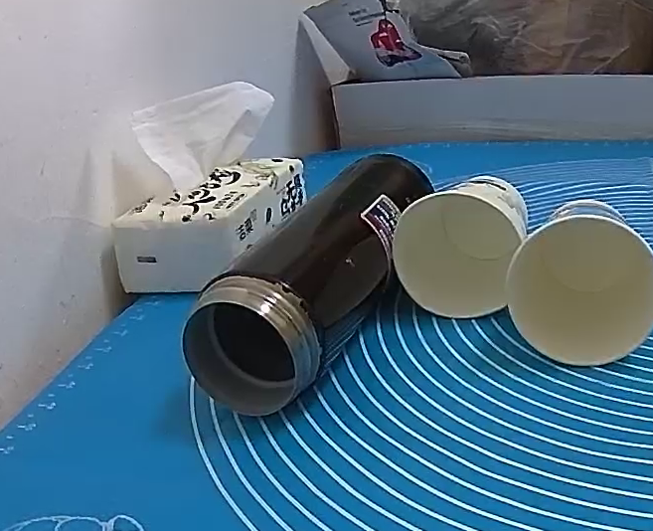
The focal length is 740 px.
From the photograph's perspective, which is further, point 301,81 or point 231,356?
point 301,81

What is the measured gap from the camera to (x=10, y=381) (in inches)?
15.69

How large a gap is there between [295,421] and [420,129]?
509 millimetres

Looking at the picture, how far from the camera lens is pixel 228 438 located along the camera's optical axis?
0.315 metres

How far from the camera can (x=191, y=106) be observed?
1.662 feet

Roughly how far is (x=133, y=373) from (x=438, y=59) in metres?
0.467

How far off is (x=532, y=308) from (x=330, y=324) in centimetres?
9.0

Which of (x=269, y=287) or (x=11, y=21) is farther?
(x=11, y=21)

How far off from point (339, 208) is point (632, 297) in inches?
5.95

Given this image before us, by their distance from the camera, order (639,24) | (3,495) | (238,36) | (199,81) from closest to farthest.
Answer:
(3,495)
(199,81)
(238,36)
(639,24)

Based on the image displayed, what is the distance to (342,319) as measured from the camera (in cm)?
33.5

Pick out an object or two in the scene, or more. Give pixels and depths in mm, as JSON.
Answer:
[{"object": "black thermos", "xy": [309, 288], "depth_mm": 319}, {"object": "tissue box", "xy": [210, 214], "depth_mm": 453}]

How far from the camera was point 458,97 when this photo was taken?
0.738 m

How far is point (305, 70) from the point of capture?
78.3 cm

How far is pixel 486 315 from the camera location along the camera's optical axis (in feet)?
1.248

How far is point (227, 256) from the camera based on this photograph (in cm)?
45.8

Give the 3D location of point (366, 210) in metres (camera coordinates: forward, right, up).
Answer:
(0.382, 0.020, 0.028)

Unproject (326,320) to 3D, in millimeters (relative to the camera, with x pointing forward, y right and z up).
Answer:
(321, 0, -24)
